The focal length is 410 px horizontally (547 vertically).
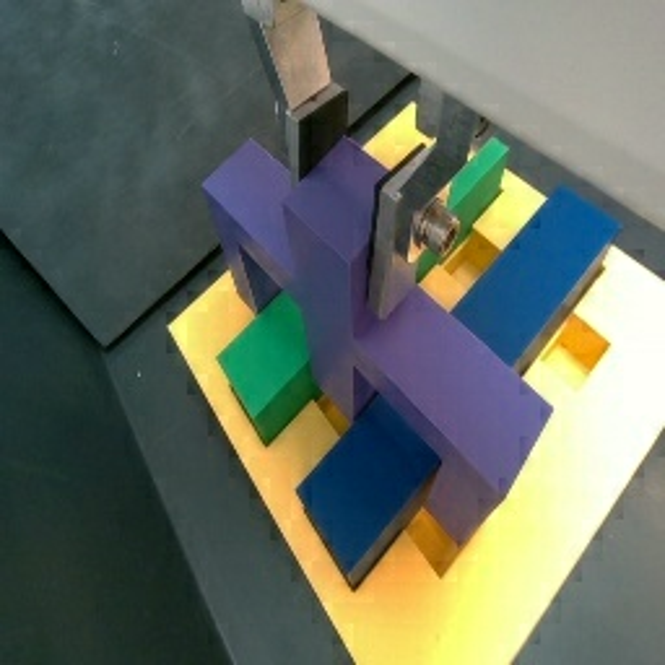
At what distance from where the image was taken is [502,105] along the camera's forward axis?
0.209ft

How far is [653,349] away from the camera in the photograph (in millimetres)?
214

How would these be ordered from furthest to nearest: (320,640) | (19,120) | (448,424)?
(19,120) > (320,640) > (448,424)

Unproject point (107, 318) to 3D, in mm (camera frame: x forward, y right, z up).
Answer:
(331, -178, 11)

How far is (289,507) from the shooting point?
0.690 feet

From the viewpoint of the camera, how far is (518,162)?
35.7cm

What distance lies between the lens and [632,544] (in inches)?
8.92

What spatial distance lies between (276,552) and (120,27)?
0.320 metres

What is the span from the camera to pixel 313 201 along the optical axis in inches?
5.20

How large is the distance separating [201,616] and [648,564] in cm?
25.3

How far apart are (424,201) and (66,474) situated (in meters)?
0.222

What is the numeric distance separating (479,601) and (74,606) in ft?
0.589

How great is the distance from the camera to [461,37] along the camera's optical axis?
0.206 ft

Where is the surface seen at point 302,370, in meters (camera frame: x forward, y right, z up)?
(0.215, -0.012, -0.014)

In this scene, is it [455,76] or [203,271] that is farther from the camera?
[203,271]

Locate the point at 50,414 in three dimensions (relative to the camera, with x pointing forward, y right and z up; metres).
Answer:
(0.243, -0.165, -0.036)

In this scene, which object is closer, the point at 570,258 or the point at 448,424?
the point at 448,424

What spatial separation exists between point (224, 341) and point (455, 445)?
167 millimetres

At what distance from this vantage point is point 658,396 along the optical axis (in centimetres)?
20.4

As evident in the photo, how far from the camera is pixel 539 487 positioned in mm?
196

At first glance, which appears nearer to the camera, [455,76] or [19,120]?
[455,76]

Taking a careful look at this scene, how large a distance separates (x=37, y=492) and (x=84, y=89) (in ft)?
0.773

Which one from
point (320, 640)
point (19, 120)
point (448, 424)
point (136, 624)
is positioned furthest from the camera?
point (19, 120)
